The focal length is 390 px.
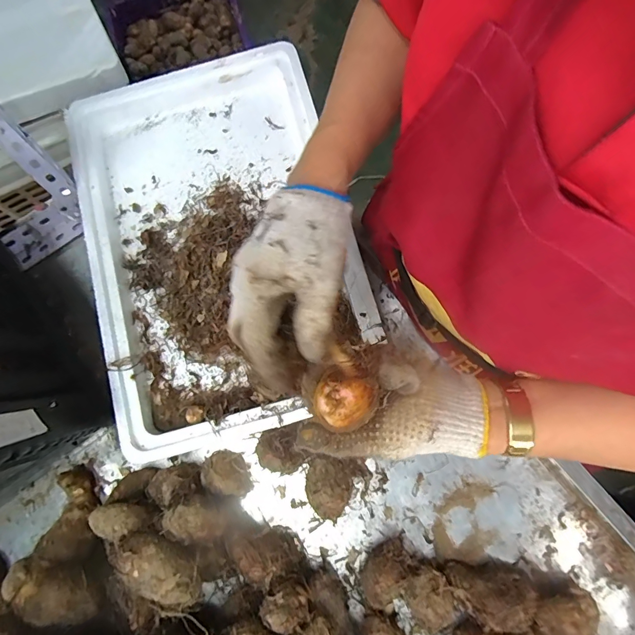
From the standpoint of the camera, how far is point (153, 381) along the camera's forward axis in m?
0.436

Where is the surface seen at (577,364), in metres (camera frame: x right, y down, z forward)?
(0.164, 0.030, 0.243)

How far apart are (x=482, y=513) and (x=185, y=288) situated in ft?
1.340

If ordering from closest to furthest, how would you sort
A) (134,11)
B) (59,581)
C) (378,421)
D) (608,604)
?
(378,421) < (59,581) < (608,604) < (134,11)

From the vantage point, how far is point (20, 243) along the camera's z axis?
489mm

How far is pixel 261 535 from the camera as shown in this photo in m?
0.390

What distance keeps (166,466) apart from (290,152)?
0.396m

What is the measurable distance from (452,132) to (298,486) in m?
0.368

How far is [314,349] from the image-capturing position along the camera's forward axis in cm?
25.8

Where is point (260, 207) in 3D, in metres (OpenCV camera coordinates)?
(-0.069, -0.133, 0.468)

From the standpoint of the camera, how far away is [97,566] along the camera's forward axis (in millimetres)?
373

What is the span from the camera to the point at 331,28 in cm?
155.0

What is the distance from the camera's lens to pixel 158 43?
1.133 metres

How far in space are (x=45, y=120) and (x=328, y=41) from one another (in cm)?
131.9

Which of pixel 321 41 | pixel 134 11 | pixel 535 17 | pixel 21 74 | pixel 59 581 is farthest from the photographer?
pixel 321 41

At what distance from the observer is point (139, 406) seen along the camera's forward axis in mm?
413

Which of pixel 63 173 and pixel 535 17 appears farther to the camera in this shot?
pixel 63 173

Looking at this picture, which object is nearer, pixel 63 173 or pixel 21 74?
pixel 63 173

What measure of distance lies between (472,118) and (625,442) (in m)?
0.237

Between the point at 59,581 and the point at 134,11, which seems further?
the point at 134,11

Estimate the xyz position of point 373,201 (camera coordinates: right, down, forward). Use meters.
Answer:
(0.047, -0.097, 0.325)

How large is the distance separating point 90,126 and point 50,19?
350 mm

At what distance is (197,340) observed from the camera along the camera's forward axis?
1.438 feet
